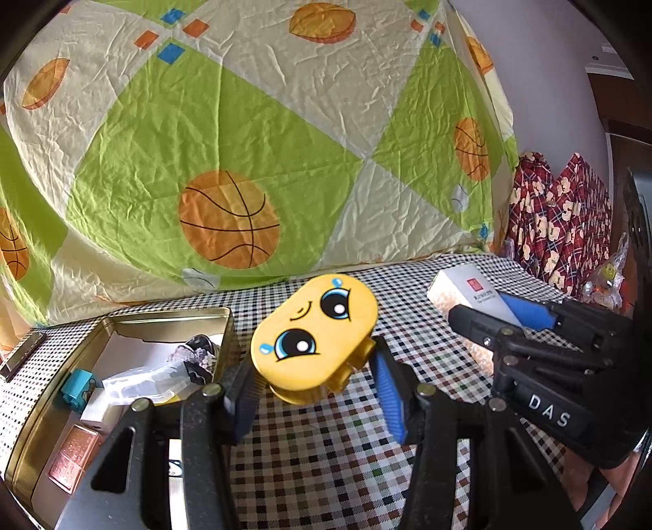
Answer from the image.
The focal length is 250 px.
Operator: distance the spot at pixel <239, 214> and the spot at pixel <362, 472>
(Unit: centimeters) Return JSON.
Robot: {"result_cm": 35.5}
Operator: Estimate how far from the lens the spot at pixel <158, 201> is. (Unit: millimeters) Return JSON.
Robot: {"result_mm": 305}
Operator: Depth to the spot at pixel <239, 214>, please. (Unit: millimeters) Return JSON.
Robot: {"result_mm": 356}
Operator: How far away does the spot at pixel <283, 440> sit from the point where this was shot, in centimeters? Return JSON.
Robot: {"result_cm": 16.5}
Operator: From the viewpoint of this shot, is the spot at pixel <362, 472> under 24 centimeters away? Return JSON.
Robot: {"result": true}
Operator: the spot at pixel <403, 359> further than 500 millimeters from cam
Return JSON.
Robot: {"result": false}
